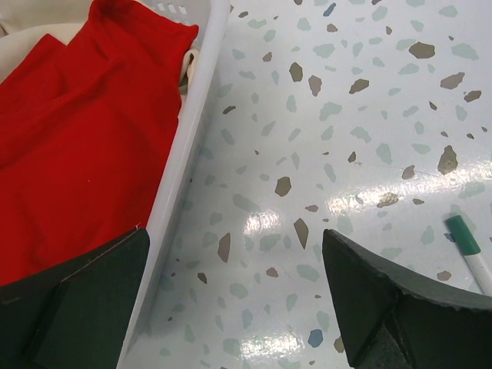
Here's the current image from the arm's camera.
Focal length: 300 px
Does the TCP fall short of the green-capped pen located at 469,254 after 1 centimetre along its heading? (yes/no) yes
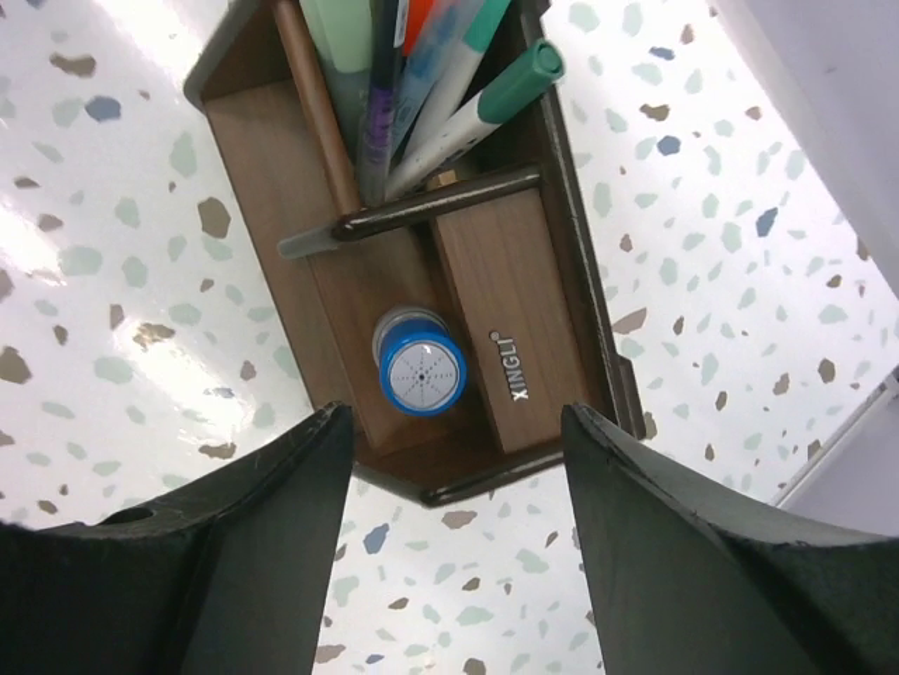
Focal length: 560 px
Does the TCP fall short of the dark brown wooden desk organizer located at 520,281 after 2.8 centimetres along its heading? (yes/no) yes
